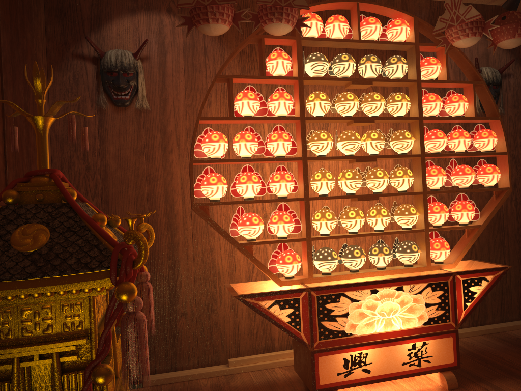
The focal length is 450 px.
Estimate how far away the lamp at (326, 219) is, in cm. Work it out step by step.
Edge pixels: (316, 211), (332, 230)
True size ≈ 14.1 cm
Size in pixels = √((332 − 316)² + (230 − 211)²) = 25 px
Depth = focal length × true size / size in pixels = 450 × 14.1 / 25 = 253.8 cm
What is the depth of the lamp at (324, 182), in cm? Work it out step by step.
Edge pixels: (313, 173), (331, 190)
True size ≈ 13.9 cm
Size in pixels = √((331 − 313)² + (190 − 173)²) = 25 px
Depth = focal length × true size / size in pixels = 450 × 13.9 / 25 = 250.2 cm
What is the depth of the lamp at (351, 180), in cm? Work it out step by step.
Edge pixels: (350, 168), (350, 195)
True size ≈ 15.1 cm
Size in pixels = 195 − 168 = 27 px
Depth = focal length × true size / size in pixels = 450 × 15.1 / 27 = 251.7 cm
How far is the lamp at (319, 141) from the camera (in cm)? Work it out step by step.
Edge pixels: (307, 143), (333, 143)
True size ≈ 14.9 cm
Size in pixels = 333 − 307 = 26 px
Depth = focal length × true size / size in pixels = 450 × 14.9 / 26 = 257.9 cm
